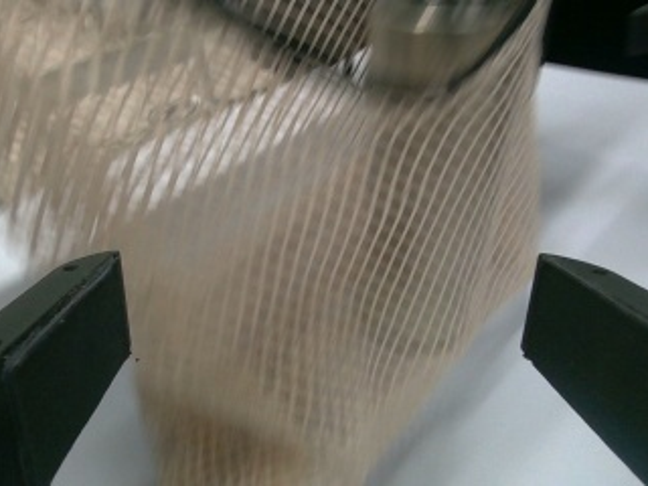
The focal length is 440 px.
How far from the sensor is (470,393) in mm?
216

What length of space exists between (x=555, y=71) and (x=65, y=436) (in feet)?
1.811

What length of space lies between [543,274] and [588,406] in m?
0.025

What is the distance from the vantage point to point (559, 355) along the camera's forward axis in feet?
0.292

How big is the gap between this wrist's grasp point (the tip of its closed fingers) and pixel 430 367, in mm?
124

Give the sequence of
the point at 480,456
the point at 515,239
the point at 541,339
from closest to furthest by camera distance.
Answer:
the point at 541,339 < the point at 480,456 < the point at 515,239

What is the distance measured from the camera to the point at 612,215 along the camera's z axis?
0.306 metres

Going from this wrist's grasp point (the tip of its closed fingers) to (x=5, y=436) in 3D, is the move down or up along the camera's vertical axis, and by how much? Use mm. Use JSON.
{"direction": "down", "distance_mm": 19}

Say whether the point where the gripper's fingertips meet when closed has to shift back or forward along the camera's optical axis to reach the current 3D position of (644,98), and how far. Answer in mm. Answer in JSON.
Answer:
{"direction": "forward", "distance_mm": 313}

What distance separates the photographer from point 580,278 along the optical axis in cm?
8.3

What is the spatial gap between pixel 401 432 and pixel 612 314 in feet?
0.490

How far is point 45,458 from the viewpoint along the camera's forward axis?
62 millimetres

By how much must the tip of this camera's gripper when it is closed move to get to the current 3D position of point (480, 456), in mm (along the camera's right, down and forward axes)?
(67, 85, 81)

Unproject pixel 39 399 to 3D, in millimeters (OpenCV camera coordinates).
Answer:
(-41, 23, 60)

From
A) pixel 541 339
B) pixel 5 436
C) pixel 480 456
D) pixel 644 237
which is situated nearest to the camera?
pixel 5 436

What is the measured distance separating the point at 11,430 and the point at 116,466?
0.172 meters

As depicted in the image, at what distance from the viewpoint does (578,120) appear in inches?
15.93

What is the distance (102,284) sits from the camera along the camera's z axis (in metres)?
0.079

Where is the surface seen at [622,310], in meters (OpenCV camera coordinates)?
(0.047, 0.011, 0.074)

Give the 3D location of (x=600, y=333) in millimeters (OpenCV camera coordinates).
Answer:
(47, 15, 78)

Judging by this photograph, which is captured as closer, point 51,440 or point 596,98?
point 51,440

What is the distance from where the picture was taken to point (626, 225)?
11.70 inches

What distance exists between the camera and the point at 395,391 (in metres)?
0.202

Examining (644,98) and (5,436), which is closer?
(5,436)

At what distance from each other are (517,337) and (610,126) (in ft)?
0.840

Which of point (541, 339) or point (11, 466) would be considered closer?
point (11, 466)

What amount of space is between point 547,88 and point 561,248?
0.810ft
